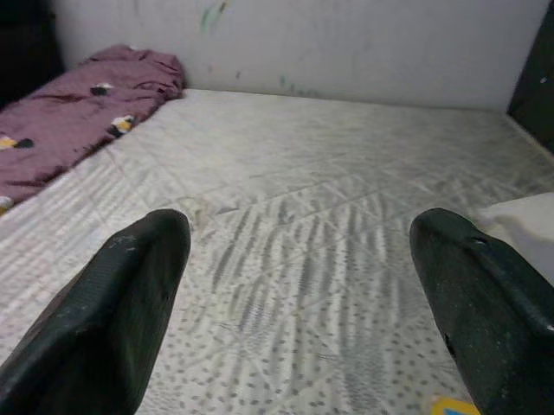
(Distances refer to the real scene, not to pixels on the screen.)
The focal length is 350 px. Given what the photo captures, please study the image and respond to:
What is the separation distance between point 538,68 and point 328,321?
3.720ft

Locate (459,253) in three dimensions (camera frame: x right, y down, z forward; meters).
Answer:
(0.040, 0.010, 0.077)

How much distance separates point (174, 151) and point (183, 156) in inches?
1.52

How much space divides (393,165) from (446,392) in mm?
610

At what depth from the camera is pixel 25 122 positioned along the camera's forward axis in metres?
1.084

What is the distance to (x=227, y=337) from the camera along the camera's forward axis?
490 mm

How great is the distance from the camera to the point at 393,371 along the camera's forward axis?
1.490 ft

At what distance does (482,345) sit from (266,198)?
0.721 meters

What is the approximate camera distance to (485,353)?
68 millimetres

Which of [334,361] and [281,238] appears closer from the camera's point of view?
[334,361]

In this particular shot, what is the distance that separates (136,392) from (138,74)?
57.38 inches

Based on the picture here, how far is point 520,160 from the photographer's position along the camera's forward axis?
0.974 meters

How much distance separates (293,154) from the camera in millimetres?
971

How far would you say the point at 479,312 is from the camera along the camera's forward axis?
0.069 metres

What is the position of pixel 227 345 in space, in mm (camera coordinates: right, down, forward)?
(-72, 189, 480)

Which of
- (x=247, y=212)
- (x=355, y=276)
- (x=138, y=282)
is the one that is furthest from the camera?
(x=247, y=212)

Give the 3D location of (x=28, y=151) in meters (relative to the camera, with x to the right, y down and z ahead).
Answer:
(-0.666, -0.147, 0.926)

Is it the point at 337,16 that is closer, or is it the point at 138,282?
the point at 138,282

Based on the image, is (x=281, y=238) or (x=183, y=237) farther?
(x=281, y=238)

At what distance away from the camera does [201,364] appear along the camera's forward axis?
0.457m

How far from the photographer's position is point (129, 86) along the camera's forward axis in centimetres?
128.8

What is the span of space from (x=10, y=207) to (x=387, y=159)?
35.39 inches

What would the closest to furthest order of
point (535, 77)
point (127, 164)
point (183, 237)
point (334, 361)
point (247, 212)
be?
1. point (183, 237)
2. point (334, 361)
3. point (247, 212)
4. point (127, 164)
5. point (535, 77)
